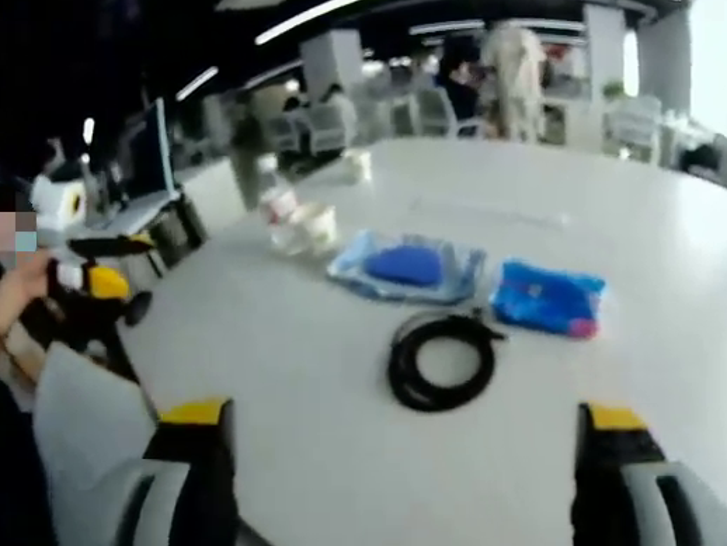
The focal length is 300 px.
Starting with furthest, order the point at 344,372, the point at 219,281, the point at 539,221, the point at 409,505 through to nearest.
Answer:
1. the point at 219,281
2. the point at 539,221
3. the point at 344,372
4. the point at 409,505

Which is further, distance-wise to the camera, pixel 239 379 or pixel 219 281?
pixel 219 281

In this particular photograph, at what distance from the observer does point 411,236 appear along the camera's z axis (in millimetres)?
459

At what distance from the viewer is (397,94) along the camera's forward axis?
3.477 m

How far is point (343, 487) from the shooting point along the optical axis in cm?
20.3

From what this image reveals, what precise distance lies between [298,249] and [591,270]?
48.0 centimetres

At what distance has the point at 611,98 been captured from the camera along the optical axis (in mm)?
1965

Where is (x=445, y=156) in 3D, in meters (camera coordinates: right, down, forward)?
(0.240, -0.353, 0.827)

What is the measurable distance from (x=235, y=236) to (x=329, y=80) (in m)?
4.748

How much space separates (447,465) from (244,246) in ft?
1.842

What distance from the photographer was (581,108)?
6.483 ft

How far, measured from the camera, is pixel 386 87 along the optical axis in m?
3.562

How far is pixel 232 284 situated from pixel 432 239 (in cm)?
35.4

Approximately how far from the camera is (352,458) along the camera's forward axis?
8.82 inches

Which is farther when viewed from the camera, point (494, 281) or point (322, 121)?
point (322, 121)

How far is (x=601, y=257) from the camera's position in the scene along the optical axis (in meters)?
0.342

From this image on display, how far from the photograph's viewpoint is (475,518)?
0.156 metres

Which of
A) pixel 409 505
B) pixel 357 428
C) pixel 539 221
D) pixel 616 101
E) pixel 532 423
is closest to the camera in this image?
pixel 409 505

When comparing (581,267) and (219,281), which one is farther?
(219,281)

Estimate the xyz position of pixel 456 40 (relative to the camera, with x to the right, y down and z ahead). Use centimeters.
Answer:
(93.9, -261.1, 245.2)

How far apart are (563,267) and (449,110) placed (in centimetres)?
236.5

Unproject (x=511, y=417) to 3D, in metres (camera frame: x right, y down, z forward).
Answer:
(0.127, 0.129, 0.217)

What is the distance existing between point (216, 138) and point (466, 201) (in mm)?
5088
